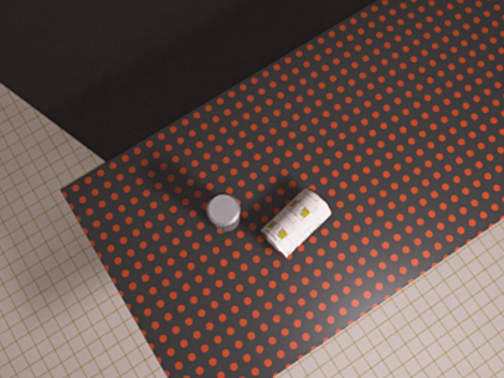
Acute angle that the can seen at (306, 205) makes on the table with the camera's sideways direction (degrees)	43
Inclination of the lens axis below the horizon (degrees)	80
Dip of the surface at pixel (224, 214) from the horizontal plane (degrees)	0
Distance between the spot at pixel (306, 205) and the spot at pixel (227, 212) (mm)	155
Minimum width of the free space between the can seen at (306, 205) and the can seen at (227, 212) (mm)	42
